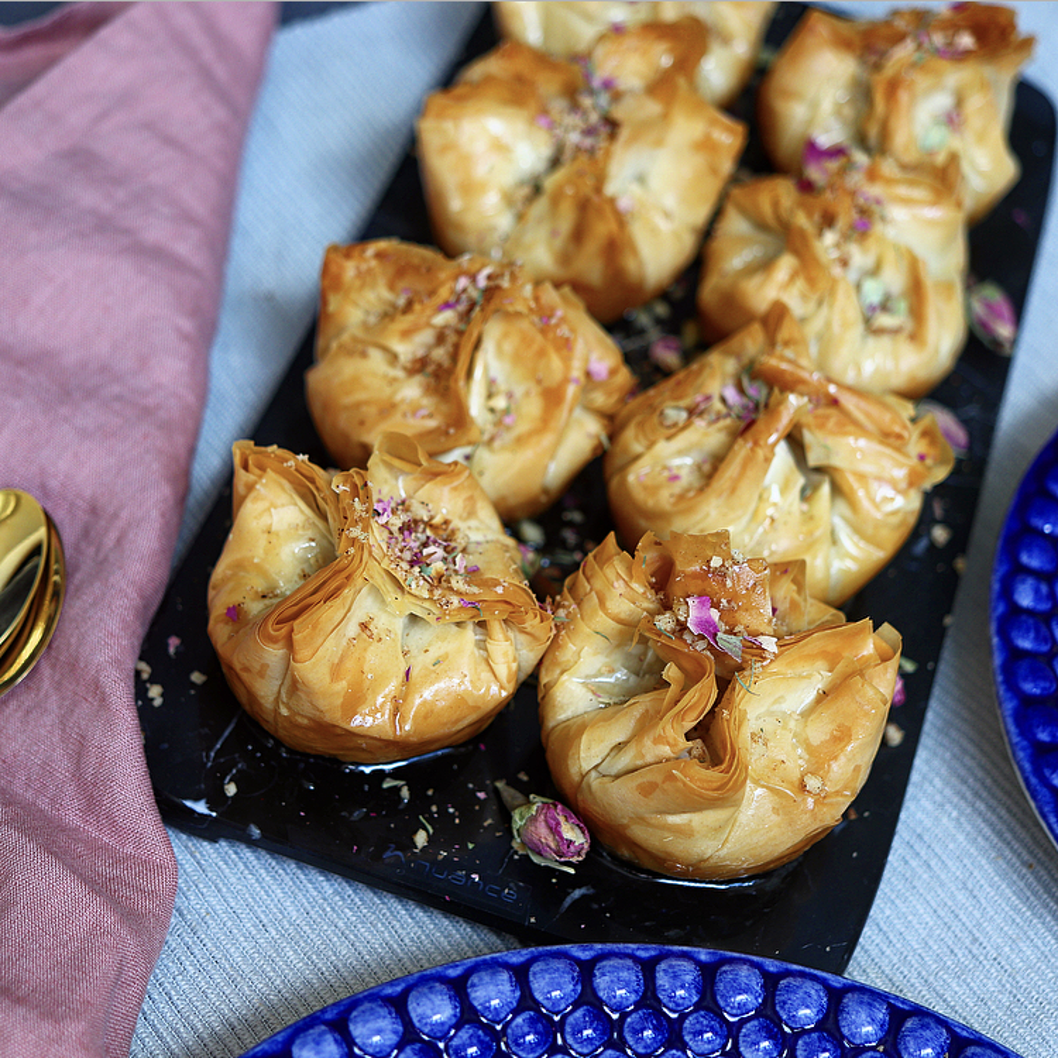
80 centimeters — is the golden baked pastry bundle at (708,706) closer than that to the camera? True or false? True.
How far is point (897,116) from where the picture was taken (cm)? 43.5
From where this photo was taken, how far away is the dried rose bud at (549,832) (cm)? 34.1
depth from camera for point (899,296)
Answer in cm. 41.9
Say which is more distant from the camera: point (832,883) or point (587,511). point (587,511)
